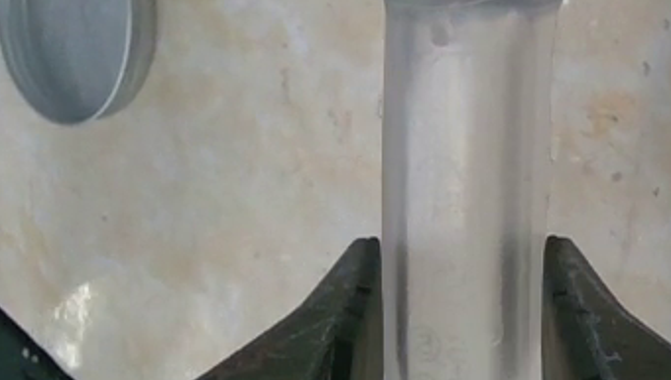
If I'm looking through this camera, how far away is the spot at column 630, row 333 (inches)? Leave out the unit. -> 3.8
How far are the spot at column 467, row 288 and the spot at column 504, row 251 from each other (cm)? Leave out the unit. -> 0.8
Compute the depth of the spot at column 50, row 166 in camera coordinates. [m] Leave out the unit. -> 0.373
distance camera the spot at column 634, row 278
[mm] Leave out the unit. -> 209
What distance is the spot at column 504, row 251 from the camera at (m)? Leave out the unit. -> 0.133
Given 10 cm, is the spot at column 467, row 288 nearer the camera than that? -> no
